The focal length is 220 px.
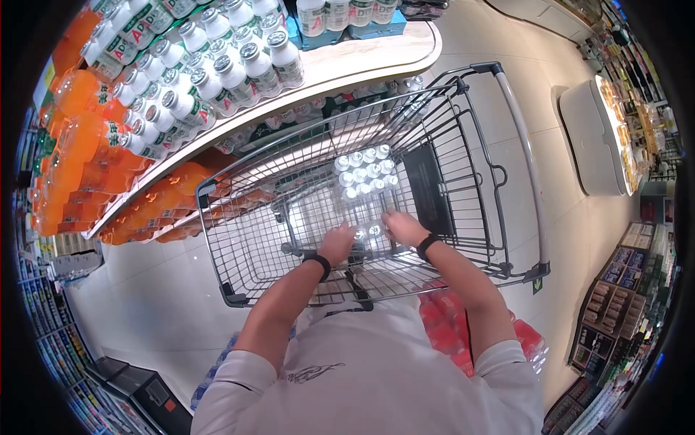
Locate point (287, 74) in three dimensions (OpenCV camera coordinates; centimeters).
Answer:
(-11.5, -25.5, 33.1)

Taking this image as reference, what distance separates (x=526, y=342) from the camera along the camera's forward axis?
533 mm

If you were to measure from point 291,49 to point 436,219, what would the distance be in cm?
55.8

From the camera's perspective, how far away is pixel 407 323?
0.374m

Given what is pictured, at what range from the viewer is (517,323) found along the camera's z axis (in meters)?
0.634

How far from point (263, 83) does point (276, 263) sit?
25.09 inches

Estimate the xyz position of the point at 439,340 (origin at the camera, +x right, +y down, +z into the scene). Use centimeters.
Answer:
(37.2, 53.0, 79.4)

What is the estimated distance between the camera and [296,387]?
0.646 ft

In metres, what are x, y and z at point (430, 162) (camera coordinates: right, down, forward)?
(0.217, -0.150, 0.580)

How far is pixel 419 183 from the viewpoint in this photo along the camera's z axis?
0.649 m

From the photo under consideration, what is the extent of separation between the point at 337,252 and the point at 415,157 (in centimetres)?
36.0

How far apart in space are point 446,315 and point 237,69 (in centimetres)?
125.9

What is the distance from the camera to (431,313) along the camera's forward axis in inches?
40.79

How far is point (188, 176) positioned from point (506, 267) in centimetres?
88.1

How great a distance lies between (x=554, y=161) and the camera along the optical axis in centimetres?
115.1

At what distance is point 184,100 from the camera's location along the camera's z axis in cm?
27.4

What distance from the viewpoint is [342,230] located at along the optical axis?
557 millimetres
